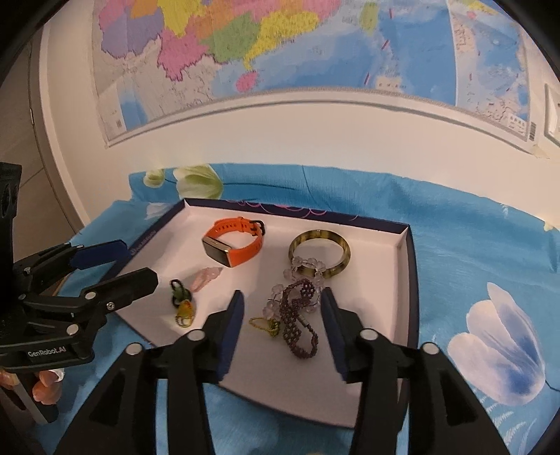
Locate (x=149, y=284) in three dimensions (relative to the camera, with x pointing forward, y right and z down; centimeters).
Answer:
(12.1, -8.6, 2.8)

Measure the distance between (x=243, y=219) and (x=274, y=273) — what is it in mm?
80

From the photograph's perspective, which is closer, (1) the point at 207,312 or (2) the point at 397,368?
(2) the point at 397,368

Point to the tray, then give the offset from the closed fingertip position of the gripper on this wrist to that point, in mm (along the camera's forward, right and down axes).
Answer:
(402, 245), offset (67, 124, -33)

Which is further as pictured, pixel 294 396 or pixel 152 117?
pixel 152 117

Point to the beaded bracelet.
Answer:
(297, 322)

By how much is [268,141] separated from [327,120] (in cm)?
9.5

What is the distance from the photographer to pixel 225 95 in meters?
0.261

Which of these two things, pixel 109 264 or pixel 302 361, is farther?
pixel 109 264

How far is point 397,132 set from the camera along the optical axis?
215mm

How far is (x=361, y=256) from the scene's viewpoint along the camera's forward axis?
207 millimetres

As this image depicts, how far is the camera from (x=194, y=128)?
0.318m

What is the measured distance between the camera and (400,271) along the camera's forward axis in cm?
18.1

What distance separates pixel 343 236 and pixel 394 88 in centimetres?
19.4

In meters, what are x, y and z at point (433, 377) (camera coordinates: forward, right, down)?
(0.049, 0.052, 0.046)

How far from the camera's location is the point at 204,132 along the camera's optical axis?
12.47 inches

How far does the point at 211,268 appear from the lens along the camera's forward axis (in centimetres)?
21.0

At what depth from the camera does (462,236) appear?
21.0 cm

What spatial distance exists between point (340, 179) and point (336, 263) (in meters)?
0.125
